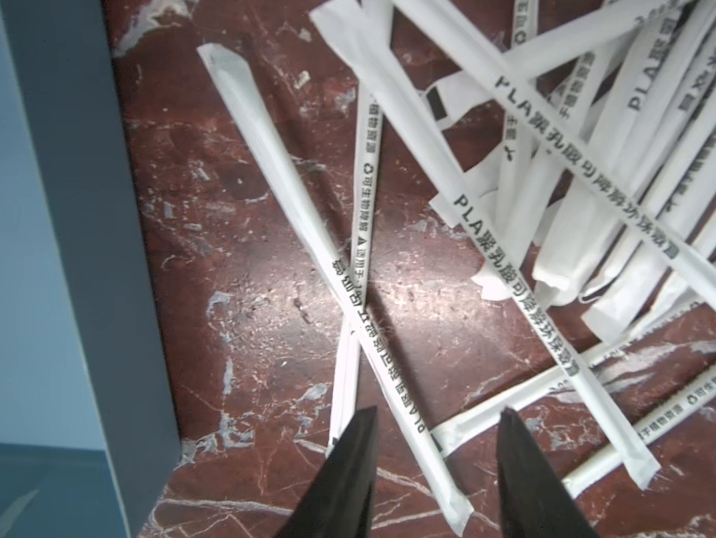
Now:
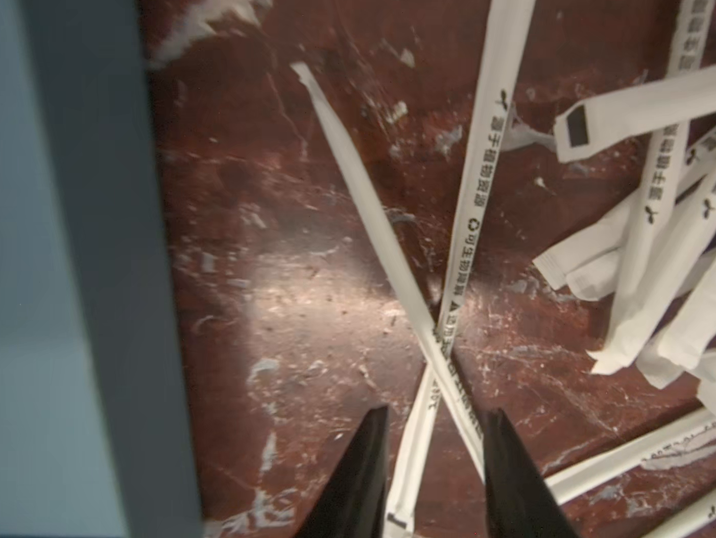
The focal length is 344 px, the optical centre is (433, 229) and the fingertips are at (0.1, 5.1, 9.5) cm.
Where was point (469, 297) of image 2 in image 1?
[379, 236]
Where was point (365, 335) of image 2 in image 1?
[297, 271]
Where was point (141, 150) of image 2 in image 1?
[111, 121]
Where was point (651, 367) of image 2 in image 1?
[540, 295]
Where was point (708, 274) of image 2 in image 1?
[565, 202]
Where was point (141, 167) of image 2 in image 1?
[111, 135]
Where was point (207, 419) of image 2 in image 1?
[177, 346]
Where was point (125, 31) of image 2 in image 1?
[93, 30]
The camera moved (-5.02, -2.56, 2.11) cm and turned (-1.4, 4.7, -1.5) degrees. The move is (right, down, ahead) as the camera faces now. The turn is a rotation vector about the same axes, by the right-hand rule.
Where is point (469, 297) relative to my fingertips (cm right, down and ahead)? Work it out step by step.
In image 1: (379, 236)
Lens distortion: small
With the camera's turn undone = (379, 236) rotated by (1.4, -4.7, 1.5) degrees = (350, 226)
Disparity in x = 350 − 469 = -119 px
Pixels from centre = 350 − 433 = -83 px
Depth = (focal length × move right − pixels from centre × move ahead) ÷ disparity = (344 × (-5.02) − (-83) × 2.11) ÷ (-119) = (-1726.88 − (-175.13)) ÷ (-119) = -1551.75 ÷ (-119) = 13.0 cm
Right of the camera ≈ 1.4 cm
Down from the camera ≈ 2.4 cm
From the fingertips = (right, down, depth) − fingertips = (1.4, 2.4, 13.0) − (0.1, 5.1, 9.5) = (1.3, -2.7, 3.5) cm
Is that point where the fingertips would close? no
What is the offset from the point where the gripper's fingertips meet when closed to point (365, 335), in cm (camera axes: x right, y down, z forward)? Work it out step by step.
In image 1: (297, 271)
Lens distortion: small
With the camera's turn undone = (297, 271) rotated by (1.4, -4.7, 1.5) degrees = (263, 260)
Disparity in x = 263 − 365 = -102 px
Pixels from centre = 263 − 433 = -170 px
Depth = (focal length × move right − pixels from centre × move ahead) ÷ disparity = (344 × (-5.02) − (-170) × 2.11) ÷ (-102) = (-1726.88 − (-358.7)) ÷ (-102) = -1368.18 ÷ (-102) = 13.4 cm
Right of the camera ≈ -2.6 cm
Down from the camera ≈ 3.8 cm
From the fingertips = (right, down, depth) − fingertips = (-2.6, 3.8, 13.4) − (0.1, 5.1, 9.5) = (-2.7, -1.3, 3.9) cm
Is that point where the fingertips would close? no
